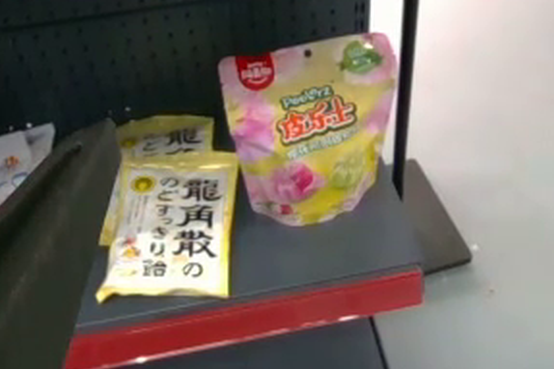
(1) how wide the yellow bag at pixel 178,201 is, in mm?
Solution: Somewhere near 119 millimeters.
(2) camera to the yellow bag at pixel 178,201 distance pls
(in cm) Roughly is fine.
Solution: Its depth is about 70 centimeters.
